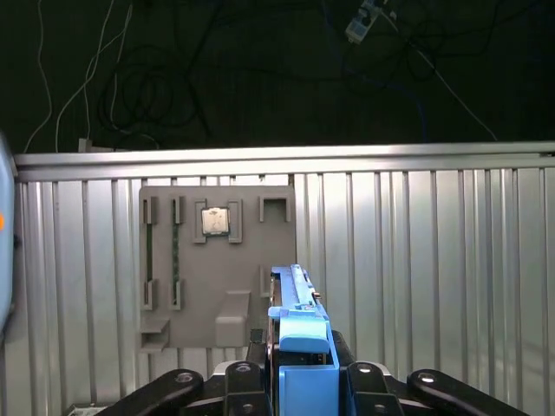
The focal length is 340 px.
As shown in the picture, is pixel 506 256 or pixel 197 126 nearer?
pixel 506 256

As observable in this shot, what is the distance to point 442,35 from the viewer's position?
132.9 cm

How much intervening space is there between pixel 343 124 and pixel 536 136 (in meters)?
0.784

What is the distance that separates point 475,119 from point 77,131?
1.543 metres

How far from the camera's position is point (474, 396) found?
10.0cm

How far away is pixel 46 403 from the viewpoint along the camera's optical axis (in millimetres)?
462

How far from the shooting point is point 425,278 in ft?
1.580

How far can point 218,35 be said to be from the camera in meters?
1.295

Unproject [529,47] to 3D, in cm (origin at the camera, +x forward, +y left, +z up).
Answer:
(134.5, -99.8, 65.6)

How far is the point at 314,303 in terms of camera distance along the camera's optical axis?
157 mm

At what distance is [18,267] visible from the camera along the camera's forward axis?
1.496ft

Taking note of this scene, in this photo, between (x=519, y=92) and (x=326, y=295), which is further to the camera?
(x=519, y=92)

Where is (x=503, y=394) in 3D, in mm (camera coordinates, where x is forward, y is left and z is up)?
(487, -324, -262)

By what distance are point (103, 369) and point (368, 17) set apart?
1.414 meters

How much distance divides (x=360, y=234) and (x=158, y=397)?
41.1 centimetres

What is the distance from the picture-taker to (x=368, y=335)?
0.478 meters

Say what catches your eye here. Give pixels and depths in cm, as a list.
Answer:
- grey slotted plate (216, 269): 45.9 cm
- square chip (214, 220): 44.8 cm
- disk (300, 303): 15.8 cm

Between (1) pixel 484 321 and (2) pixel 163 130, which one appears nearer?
(1) pixel 484 321
